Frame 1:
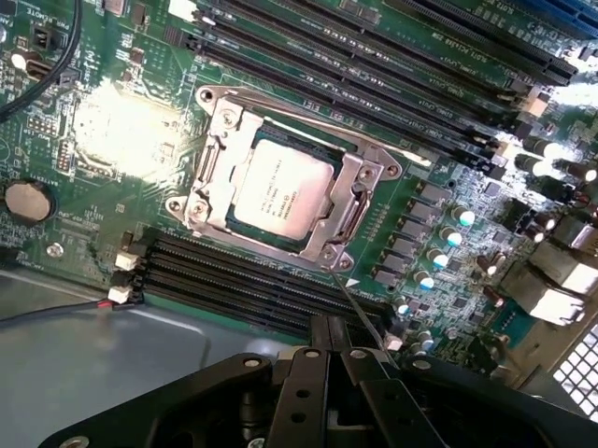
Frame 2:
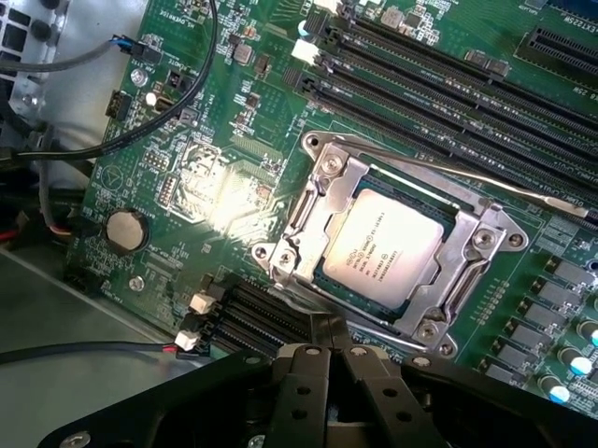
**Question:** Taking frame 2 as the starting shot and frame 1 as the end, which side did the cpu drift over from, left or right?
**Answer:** right

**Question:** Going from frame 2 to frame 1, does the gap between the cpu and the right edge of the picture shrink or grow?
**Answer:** grow

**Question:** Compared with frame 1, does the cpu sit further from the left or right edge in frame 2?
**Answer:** left

